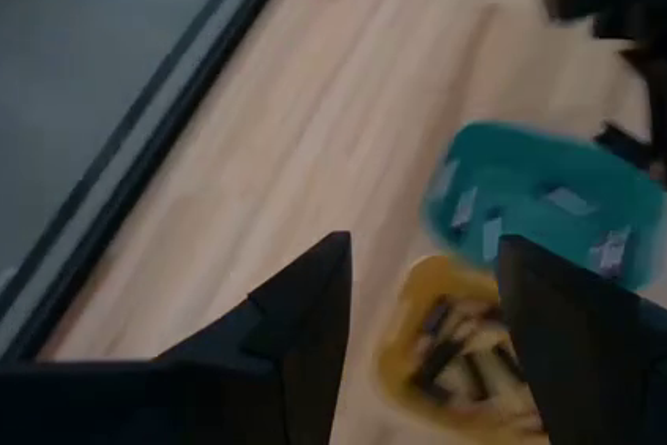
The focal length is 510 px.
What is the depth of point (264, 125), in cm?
51.1
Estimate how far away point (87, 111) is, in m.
1.747
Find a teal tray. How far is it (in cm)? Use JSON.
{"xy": [527, 183], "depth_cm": 41.6}
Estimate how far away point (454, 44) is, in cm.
50.5
